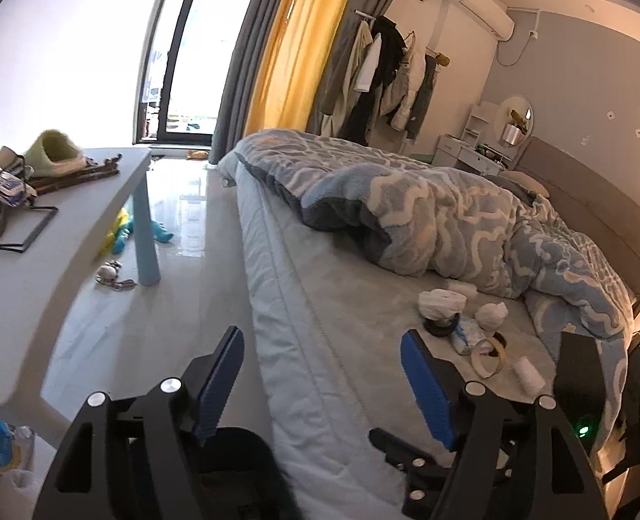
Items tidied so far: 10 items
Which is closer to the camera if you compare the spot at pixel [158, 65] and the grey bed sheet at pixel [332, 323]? the grey bed sheet at pixel [332, 323]
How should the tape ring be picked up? Grip it gently by its rim.
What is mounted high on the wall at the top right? It is a white air conditioner.
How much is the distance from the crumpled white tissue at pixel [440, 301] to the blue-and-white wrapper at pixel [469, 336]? approx. 2.8 in
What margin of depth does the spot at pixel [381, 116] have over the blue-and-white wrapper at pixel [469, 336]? approx. 63.3 in
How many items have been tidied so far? 10 items have been tidied so far.
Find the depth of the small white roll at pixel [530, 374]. approx. 11.0 in
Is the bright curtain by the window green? No, the bright curtain is yellow.
